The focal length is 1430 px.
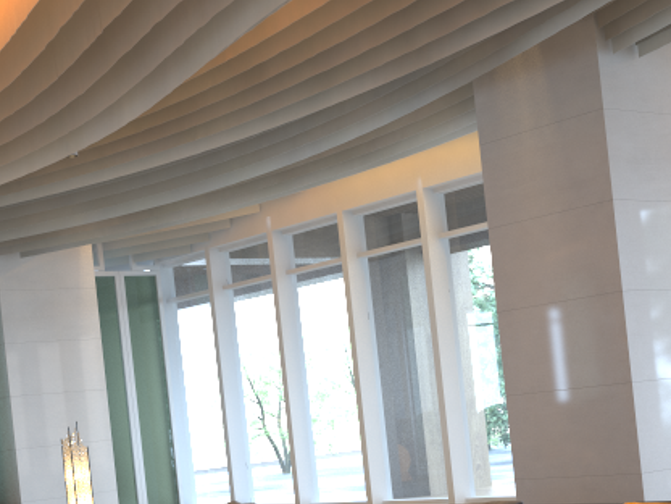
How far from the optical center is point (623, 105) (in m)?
9.90

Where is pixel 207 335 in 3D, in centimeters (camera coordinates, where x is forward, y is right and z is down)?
(1872, -165, 109)

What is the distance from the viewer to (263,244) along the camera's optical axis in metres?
17.7

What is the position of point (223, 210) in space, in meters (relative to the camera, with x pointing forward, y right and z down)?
(15.44, -1.17, -0.42)

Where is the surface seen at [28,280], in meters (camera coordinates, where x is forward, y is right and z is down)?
(17.55, -3.64, 0.36)

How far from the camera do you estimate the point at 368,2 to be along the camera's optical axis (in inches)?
369

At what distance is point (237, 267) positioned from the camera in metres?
18.1

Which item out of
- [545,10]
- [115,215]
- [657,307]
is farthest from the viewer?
[115,215]

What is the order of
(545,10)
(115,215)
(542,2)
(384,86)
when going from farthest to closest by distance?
1. (115,215)
2. (384,86)
3. (545,10)
4. (542,2)

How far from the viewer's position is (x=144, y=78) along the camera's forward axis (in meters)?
10.4

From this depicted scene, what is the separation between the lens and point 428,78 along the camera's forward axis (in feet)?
35.4

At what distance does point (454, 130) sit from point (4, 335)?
7364 mm

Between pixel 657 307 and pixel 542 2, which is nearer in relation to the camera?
pixel 542 2

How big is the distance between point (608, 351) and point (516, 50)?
2.12 m

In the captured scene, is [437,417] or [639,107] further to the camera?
[437,417]

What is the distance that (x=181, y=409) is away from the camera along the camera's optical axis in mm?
19216

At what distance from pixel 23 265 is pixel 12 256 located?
0.17 metres

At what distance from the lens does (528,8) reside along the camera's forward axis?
877 centimetres

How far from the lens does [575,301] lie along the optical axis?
32.7ft

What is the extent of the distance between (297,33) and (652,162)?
8.63ft

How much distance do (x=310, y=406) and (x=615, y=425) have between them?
301 inches

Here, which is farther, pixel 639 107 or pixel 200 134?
pixel 200 134

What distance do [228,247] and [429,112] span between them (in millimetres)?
6436
